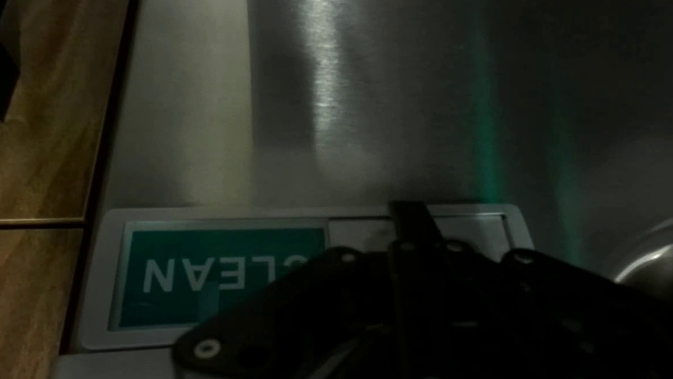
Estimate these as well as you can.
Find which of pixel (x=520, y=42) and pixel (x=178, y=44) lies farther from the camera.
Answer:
pixel (x=520, y=42)
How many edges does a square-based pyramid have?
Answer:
A square-based pyramid has eight edges.
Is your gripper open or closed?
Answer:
It looks closed
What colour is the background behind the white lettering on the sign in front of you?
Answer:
Green
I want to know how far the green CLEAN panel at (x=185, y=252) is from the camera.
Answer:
0.160 m
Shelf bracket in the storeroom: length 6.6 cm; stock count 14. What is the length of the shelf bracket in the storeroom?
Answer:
6.6 cm
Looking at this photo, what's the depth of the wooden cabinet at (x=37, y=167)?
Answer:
0.192 m
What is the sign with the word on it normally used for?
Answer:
It is normally used to show whether things, such as dishes, are clean.
